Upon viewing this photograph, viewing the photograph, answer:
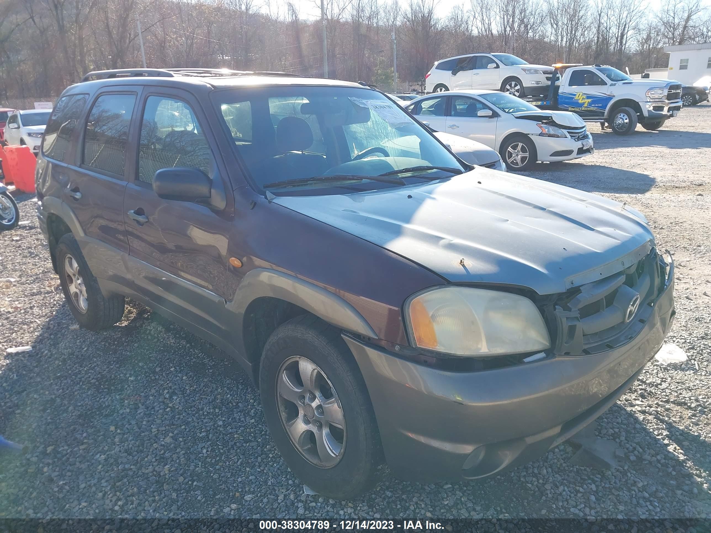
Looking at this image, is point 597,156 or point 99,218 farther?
point 597,156

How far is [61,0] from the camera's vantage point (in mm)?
40844

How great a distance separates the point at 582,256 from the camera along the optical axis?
86.7 inches

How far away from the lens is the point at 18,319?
465 cm

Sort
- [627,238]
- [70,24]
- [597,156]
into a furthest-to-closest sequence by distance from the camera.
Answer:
[70,24], [597,156], [627,238]

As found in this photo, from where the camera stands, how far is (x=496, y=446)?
78.1 inches

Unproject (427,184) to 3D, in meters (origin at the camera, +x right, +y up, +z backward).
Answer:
(0.40, 0.45, -3.03)

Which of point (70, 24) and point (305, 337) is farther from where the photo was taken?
point (70, 24)

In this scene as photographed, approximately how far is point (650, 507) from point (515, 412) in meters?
0.98

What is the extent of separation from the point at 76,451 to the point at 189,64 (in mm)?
47521

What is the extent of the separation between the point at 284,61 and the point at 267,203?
5552 cm

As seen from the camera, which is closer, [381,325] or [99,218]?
[381,325]

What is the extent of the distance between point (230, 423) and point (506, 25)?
67.2 meters

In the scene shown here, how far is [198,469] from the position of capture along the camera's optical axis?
271 centimetres

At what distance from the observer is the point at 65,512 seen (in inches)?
97.2

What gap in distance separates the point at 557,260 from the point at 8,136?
17318 millimetres

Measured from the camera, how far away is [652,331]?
8.05 feet

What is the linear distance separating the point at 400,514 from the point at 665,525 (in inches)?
43.1

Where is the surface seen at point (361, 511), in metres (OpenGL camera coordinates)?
(0.03, -1.09, -2.41)

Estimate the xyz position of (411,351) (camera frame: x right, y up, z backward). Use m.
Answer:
(0.20, -0.31, -1.98)

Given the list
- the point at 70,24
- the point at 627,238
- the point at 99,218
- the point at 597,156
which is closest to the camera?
the point at 627,238

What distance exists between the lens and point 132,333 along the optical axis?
4.31 m

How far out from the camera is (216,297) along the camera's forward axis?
2.82 meters
